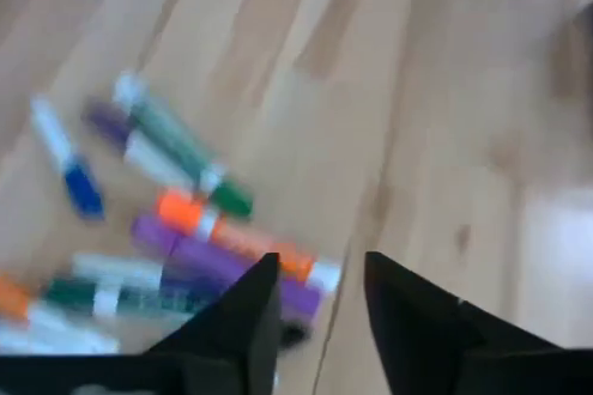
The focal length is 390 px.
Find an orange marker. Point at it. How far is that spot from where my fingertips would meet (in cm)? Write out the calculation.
Where the fingertips would meet: at (331, 273), depth ~ 10.9 cm
Orange marker: at (185, 214), depth ~ 23.3 cm
Ahead = object depth - fingertip depth = 23.3 - 10.9 = 12.4 cm
Right of the fingertips ~ -7.5 cm
Down from the fingertips ~ -1.4 cm
Total distance = sqrt(ahead**2 + right**2 + down**2) = sqrt(12.4**2 + (-7.5)**2 + (-1.4)**2) = 14.6 cm
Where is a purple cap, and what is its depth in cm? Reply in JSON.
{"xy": [106, 117], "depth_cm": 25.1}
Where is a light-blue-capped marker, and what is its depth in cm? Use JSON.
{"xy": [71, 165], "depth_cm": 23.3}
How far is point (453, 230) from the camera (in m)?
0.28
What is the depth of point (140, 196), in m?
0.24
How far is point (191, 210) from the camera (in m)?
0.23
